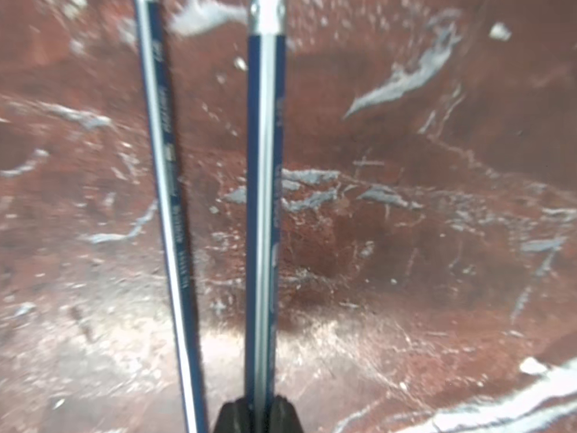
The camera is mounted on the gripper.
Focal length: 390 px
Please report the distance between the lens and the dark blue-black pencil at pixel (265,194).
Relative to the camera, the dark blue-black pencil at pixel (265,194) sits at a depth of 3.0 inches.
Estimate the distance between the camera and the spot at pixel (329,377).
The camera sees the spot at pixel (329,377) at a depth of 5.4 inches.
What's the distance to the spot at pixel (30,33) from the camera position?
From the look of it, the spot at pixel (30,33) is 4.3 inches from the camera.
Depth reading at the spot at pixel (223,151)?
The spot at pixel (223,151) appears at a camera distance of 4.7 inches.
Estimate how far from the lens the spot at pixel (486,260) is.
From the look of it, the spot at pixel (486,260) is 5.2 inches from the camera.
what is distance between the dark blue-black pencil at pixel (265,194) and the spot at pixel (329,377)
Between the dark blue-black pencil at pixel (265,194) and the spot at pixel (329,377), the distance is 3.3 inches.
